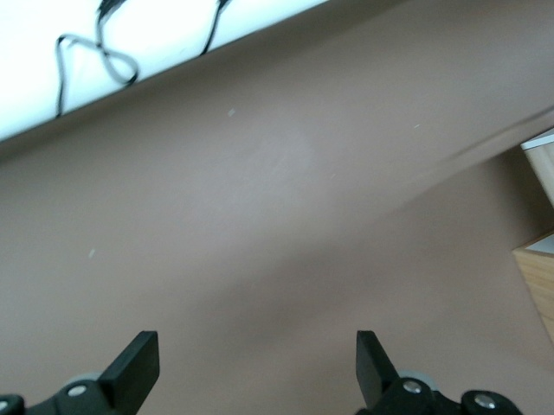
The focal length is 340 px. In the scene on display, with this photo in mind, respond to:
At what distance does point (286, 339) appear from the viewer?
0.548 metres

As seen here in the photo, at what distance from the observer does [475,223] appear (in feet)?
1.837

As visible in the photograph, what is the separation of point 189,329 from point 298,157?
0.329 m

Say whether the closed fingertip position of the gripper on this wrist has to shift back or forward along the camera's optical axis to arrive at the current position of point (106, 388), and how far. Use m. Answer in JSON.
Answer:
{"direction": "back", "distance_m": 0.052}

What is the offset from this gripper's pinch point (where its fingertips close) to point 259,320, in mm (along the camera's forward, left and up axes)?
(381, 23, -115)

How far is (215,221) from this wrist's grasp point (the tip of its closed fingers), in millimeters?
388

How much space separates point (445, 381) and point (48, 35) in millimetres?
770

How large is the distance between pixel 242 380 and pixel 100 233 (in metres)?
0.331

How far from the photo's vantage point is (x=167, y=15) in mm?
442

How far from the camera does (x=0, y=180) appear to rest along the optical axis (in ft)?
1.711

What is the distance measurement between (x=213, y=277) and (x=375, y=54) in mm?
448

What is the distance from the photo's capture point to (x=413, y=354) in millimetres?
559

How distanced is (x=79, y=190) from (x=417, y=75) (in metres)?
0.578

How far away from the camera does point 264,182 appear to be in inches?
21.29

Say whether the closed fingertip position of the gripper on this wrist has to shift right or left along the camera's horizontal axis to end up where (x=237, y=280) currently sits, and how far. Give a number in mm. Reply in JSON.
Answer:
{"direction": "left", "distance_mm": 58}

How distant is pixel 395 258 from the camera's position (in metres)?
0.555

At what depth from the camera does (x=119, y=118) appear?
528 millimetres

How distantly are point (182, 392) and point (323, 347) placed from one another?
24.1 cm

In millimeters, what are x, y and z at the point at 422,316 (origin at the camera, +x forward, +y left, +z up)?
(559, -240, -176)

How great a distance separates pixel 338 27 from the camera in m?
0.542

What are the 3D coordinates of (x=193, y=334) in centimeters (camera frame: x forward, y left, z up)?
(54.1, 13.9, -19.9)

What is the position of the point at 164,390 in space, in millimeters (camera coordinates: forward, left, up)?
(540, 186, -291)
